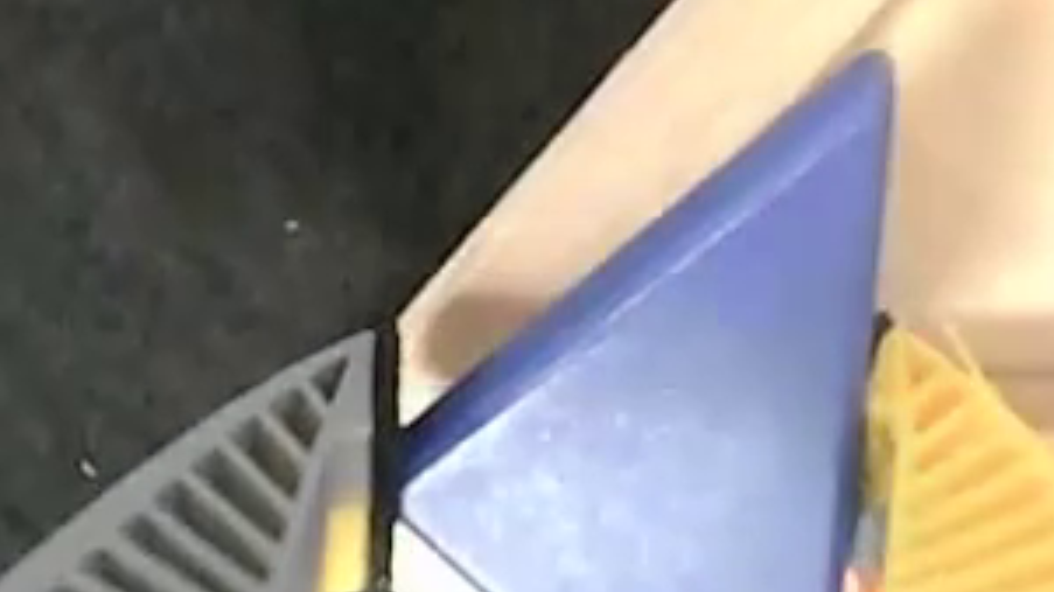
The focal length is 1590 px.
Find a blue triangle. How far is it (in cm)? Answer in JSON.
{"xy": [639, 474], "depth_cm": 11.5}
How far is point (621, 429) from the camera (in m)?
0.114
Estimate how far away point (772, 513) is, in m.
0.116
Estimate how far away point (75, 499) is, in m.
0.142
